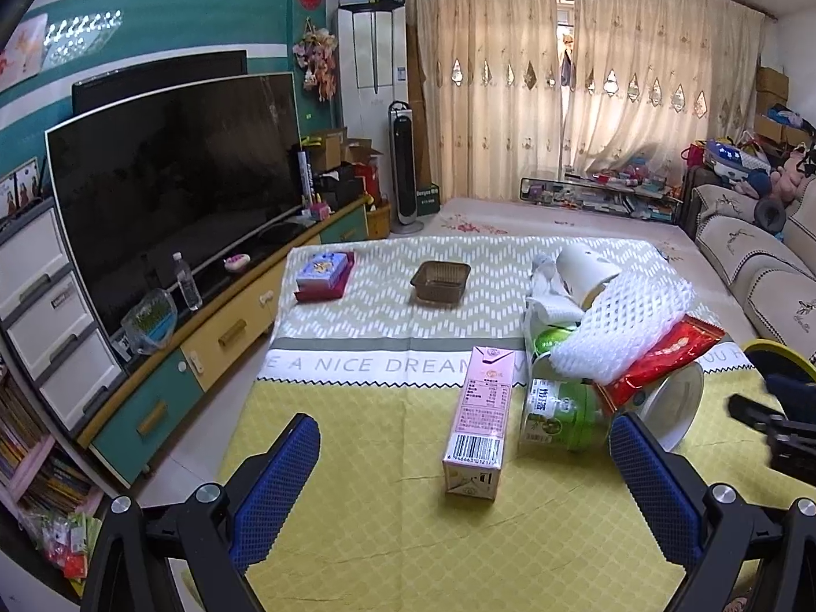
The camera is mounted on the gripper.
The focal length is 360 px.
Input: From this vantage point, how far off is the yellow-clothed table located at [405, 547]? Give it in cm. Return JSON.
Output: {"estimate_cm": 21.3}
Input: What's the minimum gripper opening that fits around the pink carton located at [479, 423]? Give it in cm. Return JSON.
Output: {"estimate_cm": 3.8}
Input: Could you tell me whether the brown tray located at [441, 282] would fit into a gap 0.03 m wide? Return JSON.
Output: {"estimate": false}
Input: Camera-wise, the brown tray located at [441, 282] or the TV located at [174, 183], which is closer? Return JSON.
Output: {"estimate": "brown tray"}
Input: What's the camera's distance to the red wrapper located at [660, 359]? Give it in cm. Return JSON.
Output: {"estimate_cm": 23.6}
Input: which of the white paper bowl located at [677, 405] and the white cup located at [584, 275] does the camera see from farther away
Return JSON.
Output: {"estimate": "white cup"}
